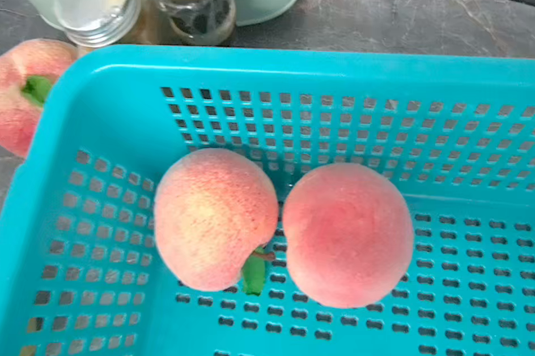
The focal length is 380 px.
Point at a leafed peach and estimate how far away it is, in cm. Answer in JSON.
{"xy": [215, 218], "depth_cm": 19.3}
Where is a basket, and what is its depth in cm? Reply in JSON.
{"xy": [325, 65], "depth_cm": 17.9}
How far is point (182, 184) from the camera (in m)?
0.203
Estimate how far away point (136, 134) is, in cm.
22.5
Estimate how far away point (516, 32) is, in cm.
29.2
